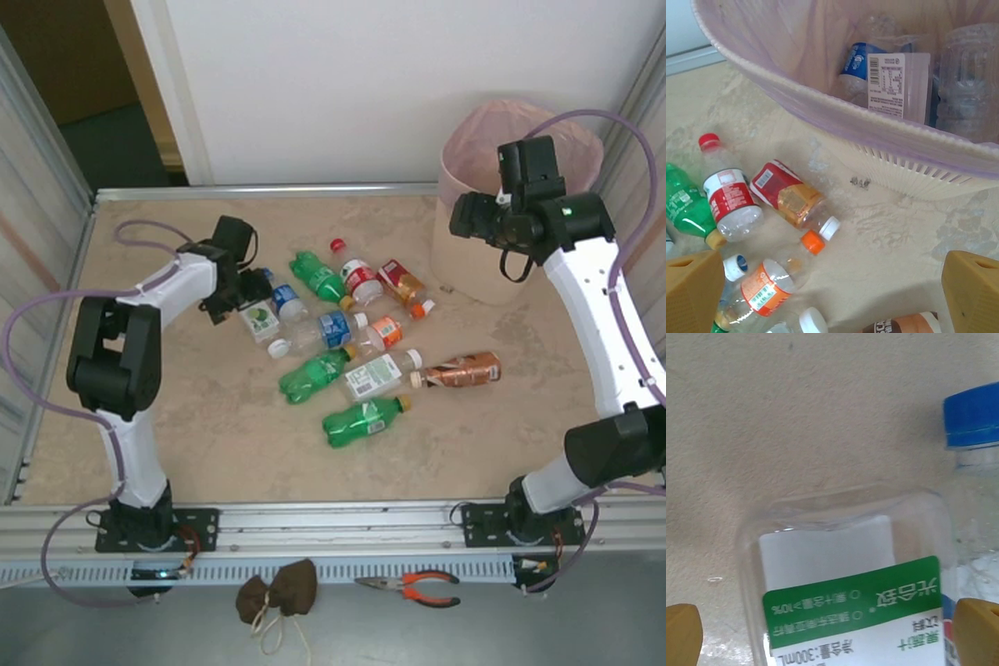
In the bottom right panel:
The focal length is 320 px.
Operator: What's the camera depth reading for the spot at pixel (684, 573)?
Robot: approx. 11.7 cm
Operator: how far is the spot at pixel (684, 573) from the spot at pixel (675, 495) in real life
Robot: approx. 3.0 cm
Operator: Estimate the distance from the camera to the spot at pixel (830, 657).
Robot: approx. 9.0 cm
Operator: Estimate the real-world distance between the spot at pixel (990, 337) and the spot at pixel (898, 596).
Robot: approx. 11.0 cm
